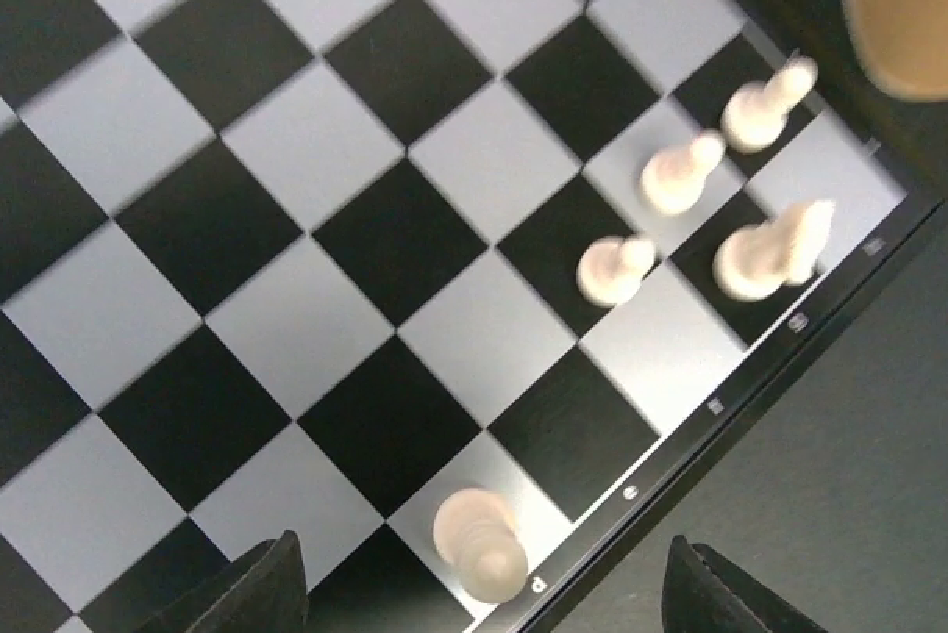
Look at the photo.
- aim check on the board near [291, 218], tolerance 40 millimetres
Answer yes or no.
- no
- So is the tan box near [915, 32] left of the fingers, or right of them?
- right
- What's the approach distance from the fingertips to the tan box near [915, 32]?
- roughly 0.122 metres
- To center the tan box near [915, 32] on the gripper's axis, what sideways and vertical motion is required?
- 0.118 metres to the right and 0.082 metres up
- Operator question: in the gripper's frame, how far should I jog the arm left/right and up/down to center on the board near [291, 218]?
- 0.048 metres to the left and 0.039 metres up
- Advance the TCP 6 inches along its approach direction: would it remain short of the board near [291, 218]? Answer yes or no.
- no
